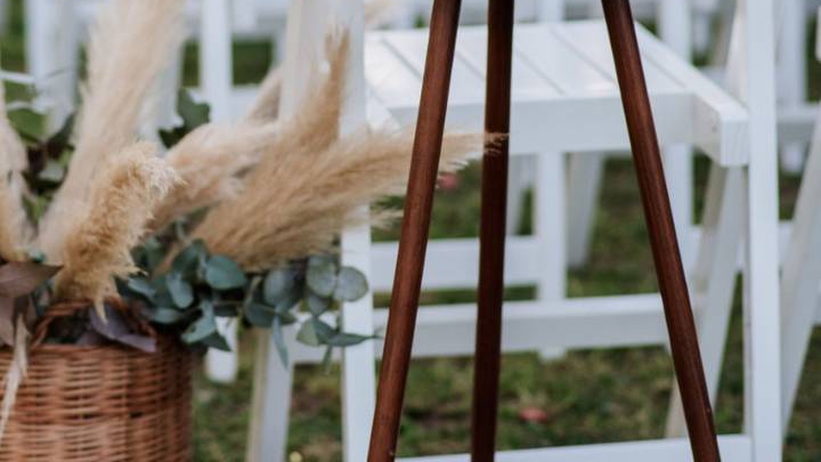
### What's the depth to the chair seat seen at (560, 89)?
Roughly 2.49 m.

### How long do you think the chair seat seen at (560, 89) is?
Roughly 0.37 m.

